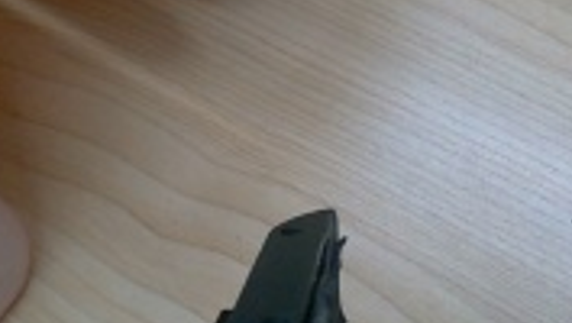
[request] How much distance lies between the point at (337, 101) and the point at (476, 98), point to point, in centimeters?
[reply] 4.3 centimeters.
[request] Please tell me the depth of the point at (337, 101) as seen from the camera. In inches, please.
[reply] 8.7 inches.
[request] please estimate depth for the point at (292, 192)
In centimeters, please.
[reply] 21.2 centimeters.
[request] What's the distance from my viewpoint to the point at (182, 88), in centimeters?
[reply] 23.7 centimeters.
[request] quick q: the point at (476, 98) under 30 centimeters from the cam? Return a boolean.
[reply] True
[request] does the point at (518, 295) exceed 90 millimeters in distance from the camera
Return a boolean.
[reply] True
